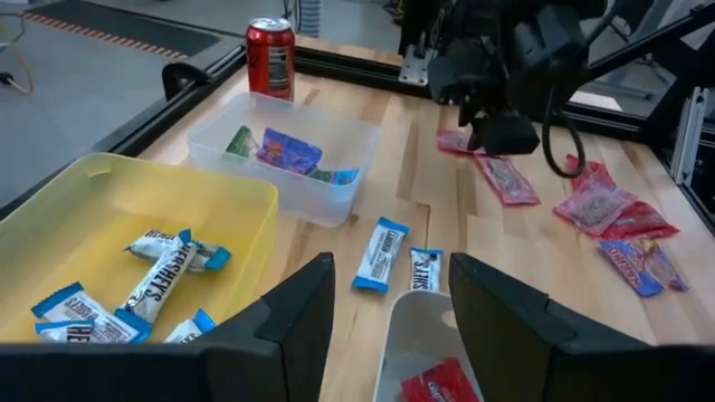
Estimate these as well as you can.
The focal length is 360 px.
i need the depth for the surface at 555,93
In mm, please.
314 millimetres
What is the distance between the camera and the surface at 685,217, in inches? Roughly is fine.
19 inches
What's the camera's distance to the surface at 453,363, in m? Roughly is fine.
0.28 metres
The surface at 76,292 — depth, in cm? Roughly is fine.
29 centimetres
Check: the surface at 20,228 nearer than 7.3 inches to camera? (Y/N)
N
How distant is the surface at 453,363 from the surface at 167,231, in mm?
291 millimetres
